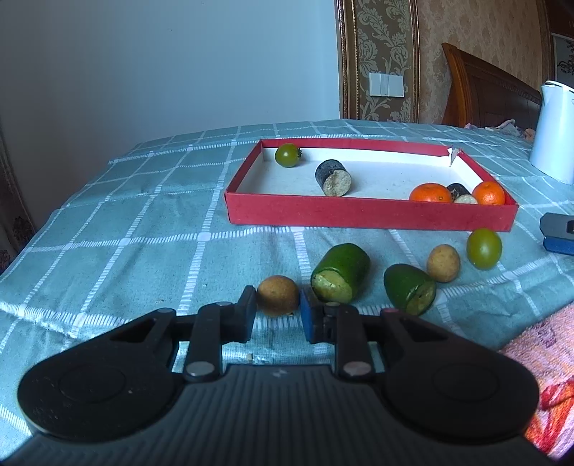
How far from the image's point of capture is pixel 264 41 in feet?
2.360

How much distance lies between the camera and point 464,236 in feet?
0.730

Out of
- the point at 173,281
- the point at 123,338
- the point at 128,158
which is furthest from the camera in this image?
the point at 128,158

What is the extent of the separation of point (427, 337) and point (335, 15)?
1.001m

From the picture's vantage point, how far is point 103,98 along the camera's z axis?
646 millimetres

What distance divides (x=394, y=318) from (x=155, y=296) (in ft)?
0.558

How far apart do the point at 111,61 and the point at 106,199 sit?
0.603 meters

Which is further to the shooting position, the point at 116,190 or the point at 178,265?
the point at 116,190

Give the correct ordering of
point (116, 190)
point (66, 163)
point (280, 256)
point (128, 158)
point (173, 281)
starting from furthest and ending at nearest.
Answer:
point (66, 163)
point (128, 158)
point (116, 190)
point (280, 256)
point (173, 281)

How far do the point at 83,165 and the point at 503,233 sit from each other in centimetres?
106.8

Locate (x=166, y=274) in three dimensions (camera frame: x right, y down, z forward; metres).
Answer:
(-0.093, 0.039, 0.206)

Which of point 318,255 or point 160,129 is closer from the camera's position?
point 318,255

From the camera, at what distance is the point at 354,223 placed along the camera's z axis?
0.789 ft

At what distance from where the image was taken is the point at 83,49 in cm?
53.1

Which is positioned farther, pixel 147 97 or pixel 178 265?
pixel 147 97

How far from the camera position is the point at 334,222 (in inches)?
9.55

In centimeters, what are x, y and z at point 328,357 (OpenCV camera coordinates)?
(2.9, 7.5, 13.9)

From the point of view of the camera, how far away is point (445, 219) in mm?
222

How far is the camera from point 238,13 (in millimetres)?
645

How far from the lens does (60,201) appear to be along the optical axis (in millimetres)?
733

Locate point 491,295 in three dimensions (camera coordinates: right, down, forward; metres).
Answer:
(0.166, 0.053, 0.156)

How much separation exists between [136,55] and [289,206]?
2.588ft

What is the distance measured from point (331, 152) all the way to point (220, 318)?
1.128ft
